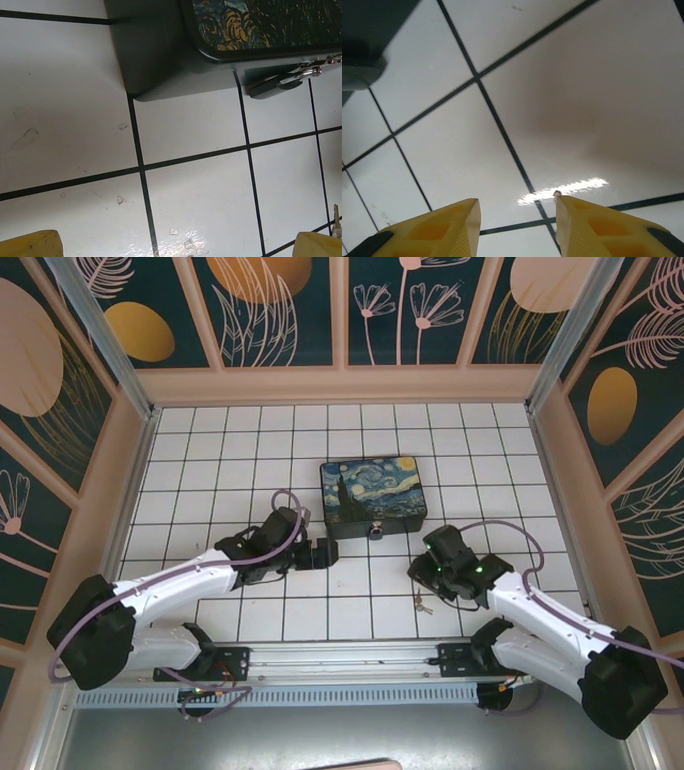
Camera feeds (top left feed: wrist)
is the padlock at pixel (283,80) more right than the gripper fingers
A. No
B. Yes

B

how far ahead of the gripper tips is the padlock at pixel (283,80) along its axis
A. 12.0 cm
B. 31.5 cm
C. 19.4 cm

A

To center the gripper on the key at pixel (336,220), go left or right?
A. right
B. left

A

